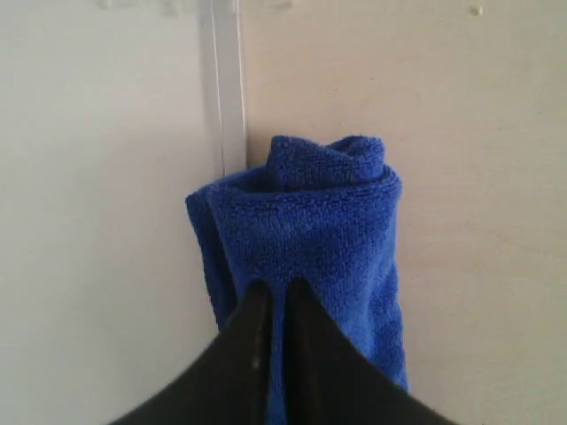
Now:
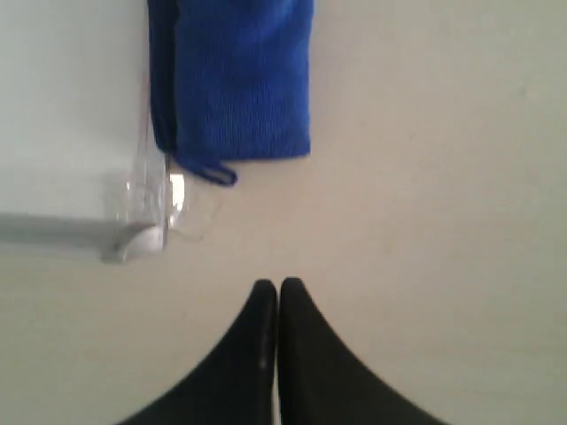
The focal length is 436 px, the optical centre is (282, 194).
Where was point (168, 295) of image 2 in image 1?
out of view
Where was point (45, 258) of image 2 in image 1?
out of view
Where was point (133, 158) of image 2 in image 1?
out of view
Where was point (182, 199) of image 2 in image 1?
out of view
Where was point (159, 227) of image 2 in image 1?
out of view
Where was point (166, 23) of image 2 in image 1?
hidden
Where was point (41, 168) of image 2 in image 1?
out of view
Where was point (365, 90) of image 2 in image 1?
[476, 397]
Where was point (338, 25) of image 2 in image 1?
[436, 333]
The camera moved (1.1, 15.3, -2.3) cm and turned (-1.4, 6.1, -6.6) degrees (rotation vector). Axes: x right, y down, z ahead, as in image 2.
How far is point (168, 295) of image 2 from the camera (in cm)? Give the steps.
In image 1: out of view, so can't triangulate
Depth ≈ 25.4 cm
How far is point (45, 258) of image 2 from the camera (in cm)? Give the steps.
In image 1: out of view, so can't triangulate
Depth ≈ 24.7 cm
